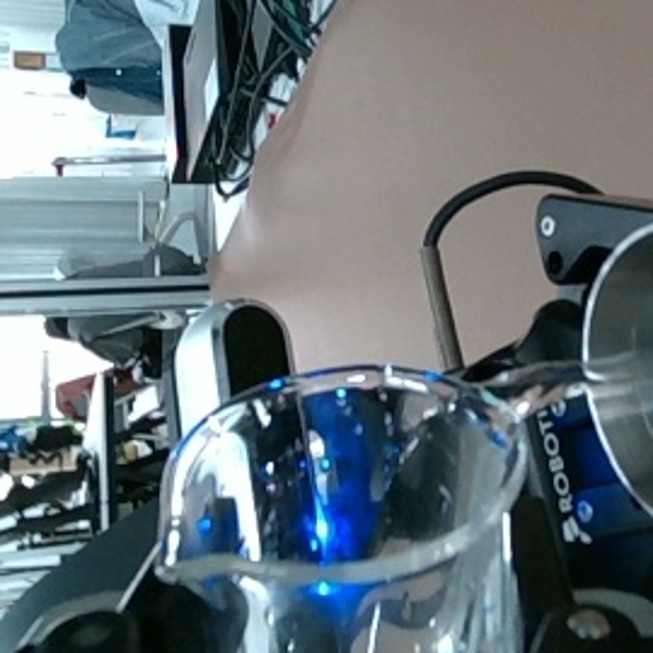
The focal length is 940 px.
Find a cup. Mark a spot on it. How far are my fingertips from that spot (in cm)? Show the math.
Where the fingertips would meet: at (367, 538), depth ≈ 16.4 cm
Cup: at (334, 518), depth ≈ 14.2 cm
Ahead = object depth − fingertip depth = 14.2 − 16.4 = -2.2 cm
Right of the fingertips ≈ -0.4 cm
Down from the fingertips ≈ -1.1 cm
Distance = √(ahead² + right² + down²) = √((-2.2)² + (-0.4)² + (-1.1)²) = 2.5 cm
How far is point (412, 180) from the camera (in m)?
0.63
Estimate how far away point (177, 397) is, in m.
0.31
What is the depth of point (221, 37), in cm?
105.3
